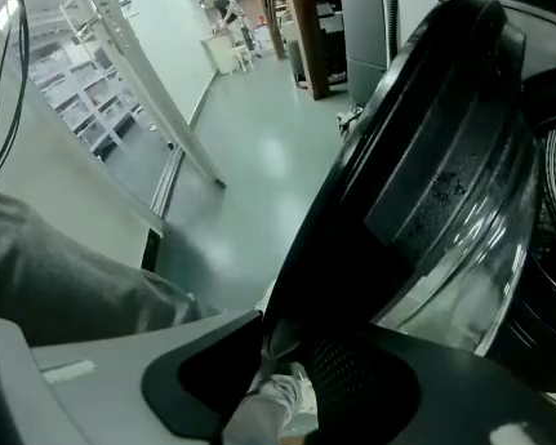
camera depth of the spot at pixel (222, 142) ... 1.446 meters
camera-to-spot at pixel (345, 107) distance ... 1.258 meters
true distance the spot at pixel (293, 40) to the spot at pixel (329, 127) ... 0.908 meters
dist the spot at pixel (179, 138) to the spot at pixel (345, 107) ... 1.145 meters
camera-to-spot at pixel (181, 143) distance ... 0.874 meters
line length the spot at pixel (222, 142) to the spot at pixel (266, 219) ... 0.907 meters
